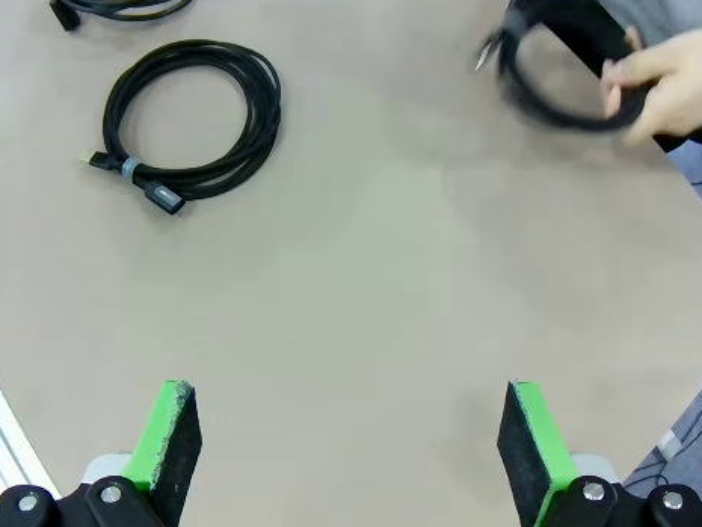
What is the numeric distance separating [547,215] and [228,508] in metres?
0.341

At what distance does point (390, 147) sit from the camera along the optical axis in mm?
446

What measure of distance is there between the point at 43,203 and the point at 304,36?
10.95 inches

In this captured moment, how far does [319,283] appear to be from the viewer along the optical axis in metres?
0.414

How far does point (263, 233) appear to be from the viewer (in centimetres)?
42.2

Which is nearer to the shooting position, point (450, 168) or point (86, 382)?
point (86, 382)

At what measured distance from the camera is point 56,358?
38.9cm

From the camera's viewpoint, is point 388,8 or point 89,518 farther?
point 388,8

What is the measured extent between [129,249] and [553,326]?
343mm

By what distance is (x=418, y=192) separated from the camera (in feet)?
1.432

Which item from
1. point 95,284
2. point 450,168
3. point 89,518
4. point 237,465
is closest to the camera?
point 89,518

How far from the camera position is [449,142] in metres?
0.449

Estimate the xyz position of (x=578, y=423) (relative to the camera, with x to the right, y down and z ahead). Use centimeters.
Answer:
(18.0, 12.6, 39.4)

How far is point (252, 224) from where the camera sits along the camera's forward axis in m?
0.424

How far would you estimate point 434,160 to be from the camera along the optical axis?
1.457ft

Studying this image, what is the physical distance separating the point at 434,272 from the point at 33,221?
0.340m

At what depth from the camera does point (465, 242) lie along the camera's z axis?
42.7 cm

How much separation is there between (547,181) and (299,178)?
209mm

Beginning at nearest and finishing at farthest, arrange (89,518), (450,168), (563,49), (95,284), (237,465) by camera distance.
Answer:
(89,518) → (237,465) → (95,284) → (450,168) → (563,49)

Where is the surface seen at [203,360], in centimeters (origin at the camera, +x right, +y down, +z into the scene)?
(-11.0, 7.3, 39.5)

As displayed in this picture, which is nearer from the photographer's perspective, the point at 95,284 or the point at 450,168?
the point at 95,284

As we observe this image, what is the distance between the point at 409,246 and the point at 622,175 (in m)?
0.212

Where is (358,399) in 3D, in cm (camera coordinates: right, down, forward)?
(0.6, 9.9, 39.3)
